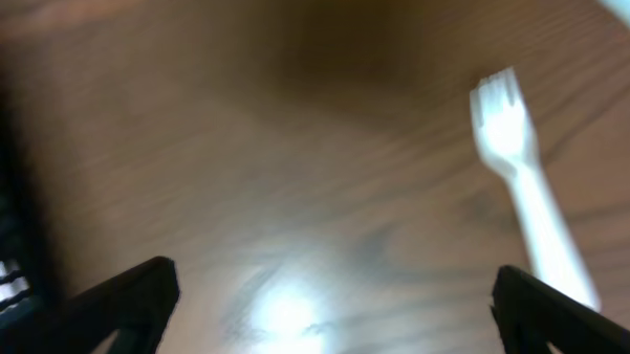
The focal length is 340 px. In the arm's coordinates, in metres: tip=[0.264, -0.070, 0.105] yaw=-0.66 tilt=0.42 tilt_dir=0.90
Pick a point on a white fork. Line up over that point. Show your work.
White fork: pixel (514, 155)
Spot straight below the gripper: (332, 217)
Error right in the image ≈ 0.112 m
Error up in the image ≈ 0.040 m
Image right, in the arm's axes = (cos(yaw), sin(yaw)) = (cos(-0.66), sin(-0.66)) = (0.790, -0.613)
Image up, in the arm's axes = (-sin(yaw), cos(yaw)) = (0.613, 0.790)
Move = error right * image right + error up * image up = 0.112 * (0.790, -0.613) + 0.040 * (0.613, 0.790) = (0.113, -0.037) m
Target = tip + move = (0.264, -0.070) + (0.113, -0.037) = (0.377, -0.107) m
Length of the move = sqrt(0.113^2 + (-0.037)^2) = 0.119 m
Lined up before the move (within 0.02 m)? 0.119 >= 0.02, so no
